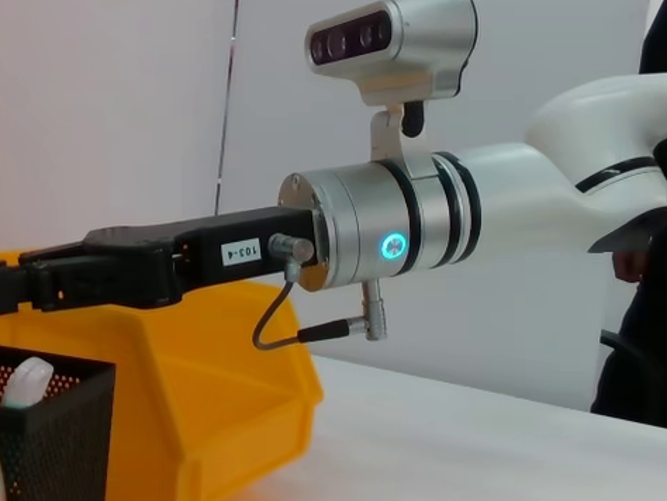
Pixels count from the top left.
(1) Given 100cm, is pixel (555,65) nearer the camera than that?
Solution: Yes.
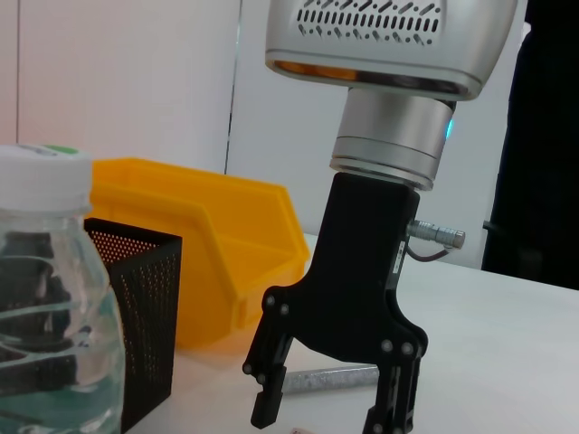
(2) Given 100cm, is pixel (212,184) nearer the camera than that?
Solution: Yes.
